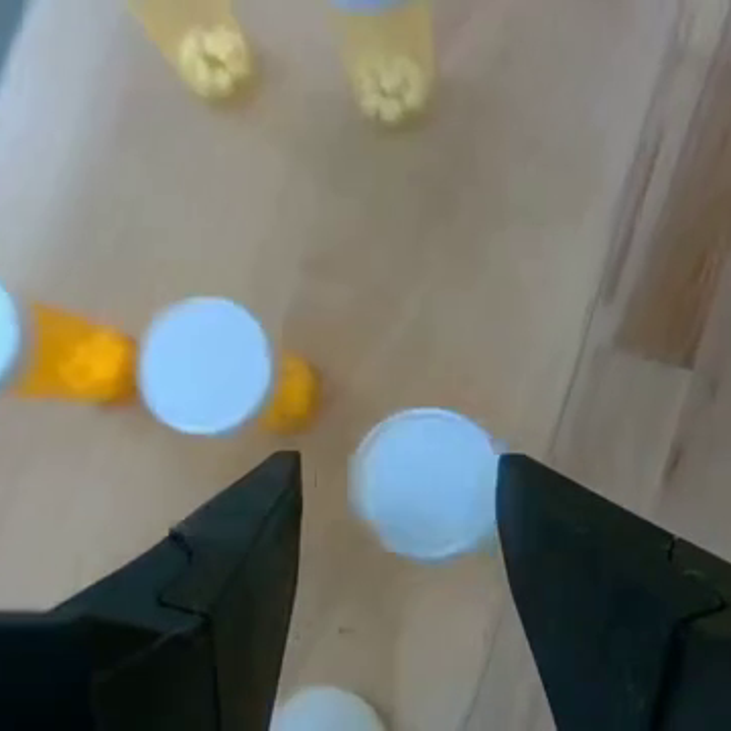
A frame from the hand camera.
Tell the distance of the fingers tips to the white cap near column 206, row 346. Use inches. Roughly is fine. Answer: 2
